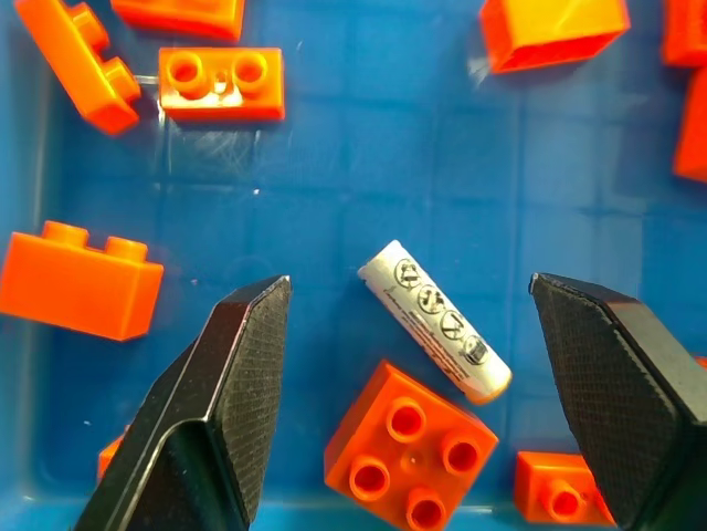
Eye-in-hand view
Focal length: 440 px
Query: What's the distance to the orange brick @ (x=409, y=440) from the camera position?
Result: Approximately 112 mm.
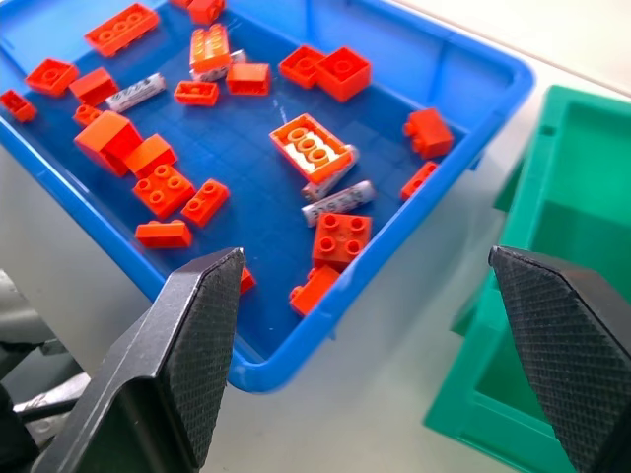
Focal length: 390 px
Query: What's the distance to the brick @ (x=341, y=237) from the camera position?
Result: Approximately 222 mm.
